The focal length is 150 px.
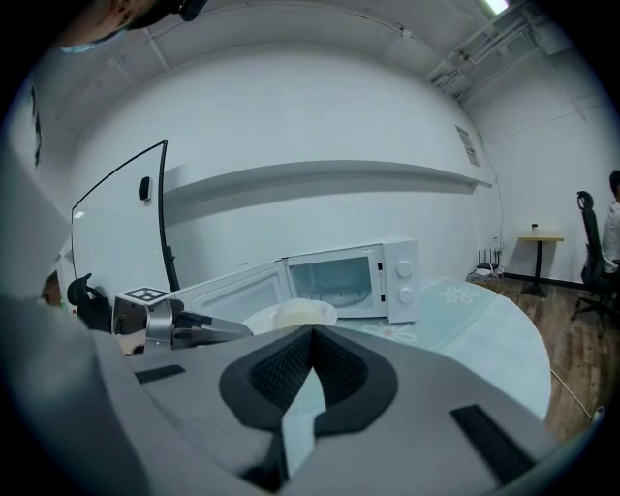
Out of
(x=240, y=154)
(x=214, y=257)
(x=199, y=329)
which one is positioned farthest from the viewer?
(x=214, y=257)

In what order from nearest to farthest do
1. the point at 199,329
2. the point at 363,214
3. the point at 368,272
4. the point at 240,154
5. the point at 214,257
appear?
the point at 199,329, the point at 368,272, the point at 240,154, the point at 214,257, the point at 363,214

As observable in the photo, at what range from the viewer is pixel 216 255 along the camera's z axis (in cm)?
79.9

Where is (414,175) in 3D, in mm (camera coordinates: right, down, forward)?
(931, -668, 1083)

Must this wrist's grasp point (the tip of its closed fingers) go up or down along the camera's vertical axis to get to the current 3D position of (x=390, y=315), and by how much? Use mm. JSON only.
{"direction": "down", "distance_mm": 147}

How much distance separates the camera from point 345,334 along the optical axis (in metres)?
0.09

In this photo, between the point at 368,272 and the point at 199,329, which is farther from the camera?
the point at 368,272

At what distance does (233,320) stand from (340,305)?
356mm

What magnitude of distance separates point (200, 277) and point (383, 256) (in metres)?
0.99

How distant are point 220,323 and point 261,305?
26.5cm

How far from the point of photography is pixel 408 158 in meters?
0.88

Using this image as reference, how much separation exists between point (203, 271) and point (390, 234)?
1.32m

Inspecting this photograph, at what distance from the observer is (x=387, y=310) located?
41.3 centimetres

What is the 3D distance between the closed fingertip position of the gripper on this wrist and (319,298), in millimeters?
532

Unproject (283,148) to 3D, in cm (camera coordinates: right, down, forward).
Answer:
(-15.6, -56.5, 71.7)

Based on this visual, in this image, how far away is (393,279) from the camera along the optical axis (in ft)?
1.23

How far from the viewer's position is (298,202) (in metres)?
0.90

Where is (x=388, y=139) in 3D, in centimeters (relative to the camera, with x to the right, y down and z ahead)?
(56.9, -80.4, 85.0)

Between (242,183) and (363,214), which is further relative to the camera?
(363,214)

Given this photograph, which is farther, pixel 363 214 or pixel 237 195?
pixel 363 214

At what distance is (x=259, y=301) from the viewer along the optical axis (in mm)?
418

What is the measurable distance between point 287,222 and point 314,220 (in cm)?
17.2

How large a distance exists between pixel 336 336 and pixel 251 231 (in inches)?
33.90

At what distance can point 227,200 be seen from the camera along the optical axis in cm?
80.9

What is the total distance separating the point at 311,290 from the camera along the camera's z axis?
2.284 feet

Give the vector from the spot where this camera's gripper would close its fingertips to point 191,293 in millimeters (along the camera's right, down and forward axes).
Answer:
(-237, 36, 136)

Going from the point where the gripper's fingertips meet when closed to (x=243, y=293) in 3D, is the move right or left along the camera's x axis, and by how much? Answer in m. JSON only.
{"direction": "left", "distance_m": 0.178}
